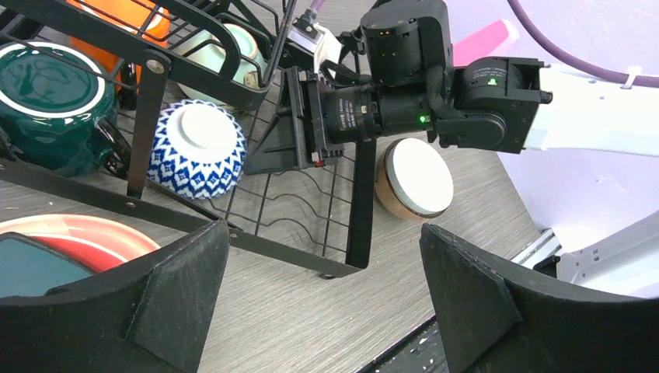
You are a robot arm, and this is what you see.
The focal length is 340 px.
<question>Suppose the picture is rotated 180 degrees. Which side of the gripper would the green mug at (62, 136) then be on, left or right?
[a] right
[b] left</question>
<answer>[a] right</answer>
<question>Scanning this photo from bottom to top, which of the orange mug at (136, 15) or the green mug at (62, 136) do you reach last?
[a] the green mug
[b] the orange mug</question>
<answer>[b] the orange mug</answer>
<question>Would the orange mug at (136, 15) have to move rightward in the picture to reach its centre?
[a] yes
[b] no</question>
<answer>[a] yes</answer>
